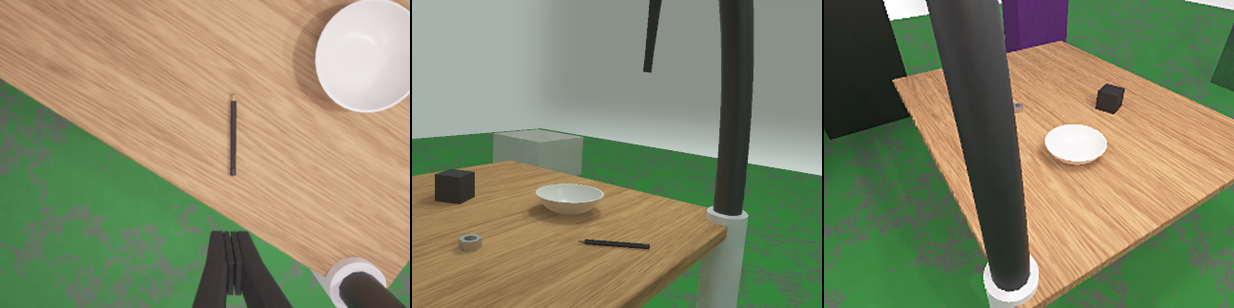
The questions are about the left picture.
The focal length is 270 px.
**Question:** How far is the bowl near 365,56 from where the picture was taken (millimeters)? A rough figure will do.
**Answer:** 402mm

**Question:** How far is the pencil near 233,136 from where the picture was taken (millimeters)? A rough figure will do.
**Answer:** 414mm

**Question:** How far is the surface at 211,178 from where the picture was taken (millimeters)? A rough figure will do.
**Answer:** 432mm

